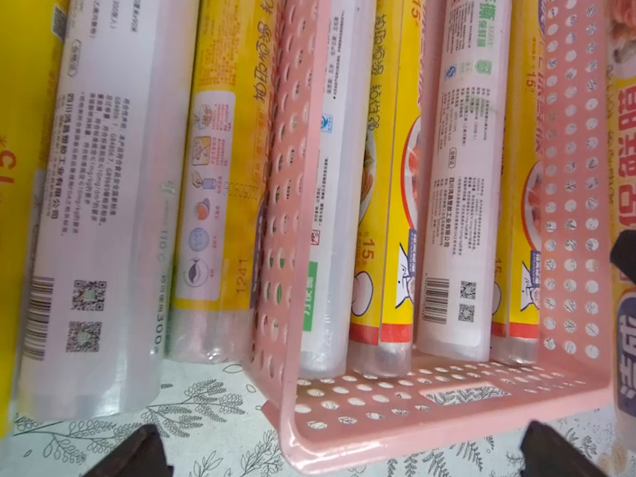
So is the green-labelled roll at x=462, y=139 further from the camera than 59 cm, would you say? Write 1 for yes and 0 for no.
0
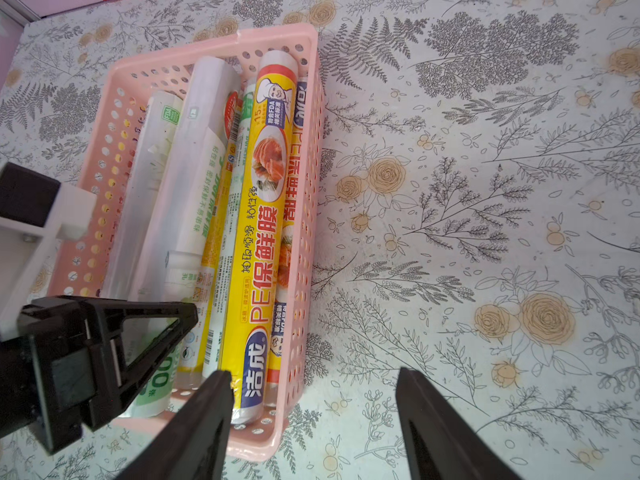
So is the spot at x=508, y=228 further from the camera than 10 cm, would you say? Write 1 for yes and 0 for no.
1
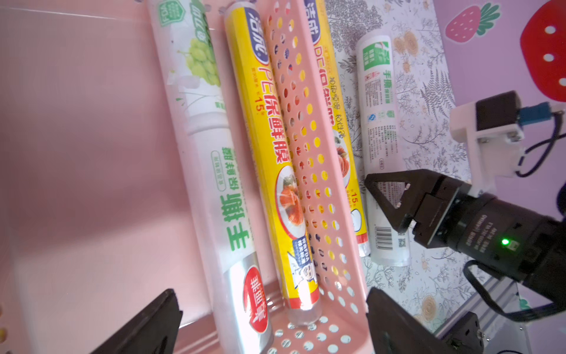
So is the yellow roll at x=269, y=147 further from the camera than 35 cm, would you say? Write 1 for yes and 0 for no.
0
